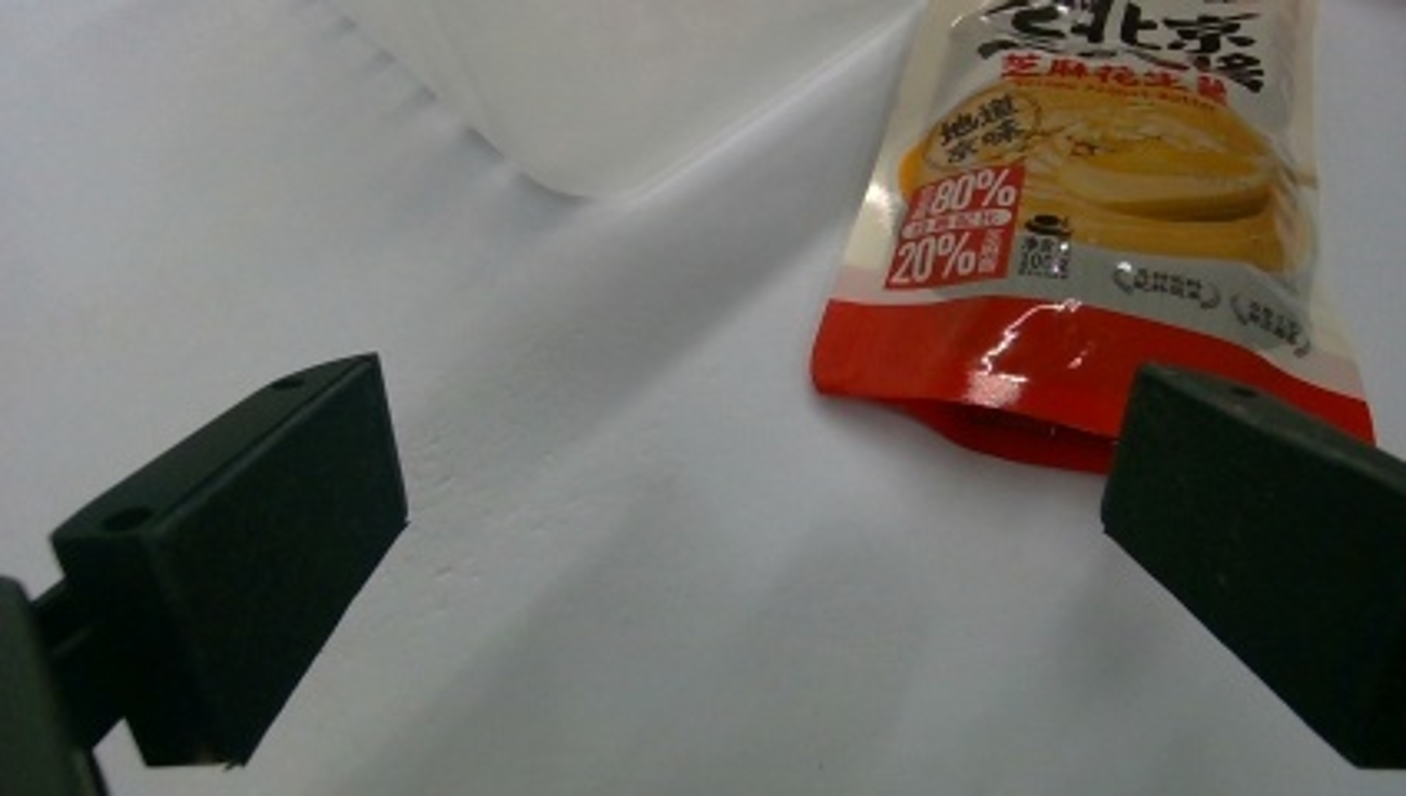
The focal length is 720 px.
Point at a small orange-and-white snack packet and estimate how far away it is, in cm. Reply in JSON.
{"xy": [1095, 213], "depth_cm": 13.4}
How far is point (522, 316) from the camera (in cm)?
15.9
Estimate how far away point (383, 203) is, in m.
0.18
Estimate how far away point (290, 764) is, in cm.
11.7
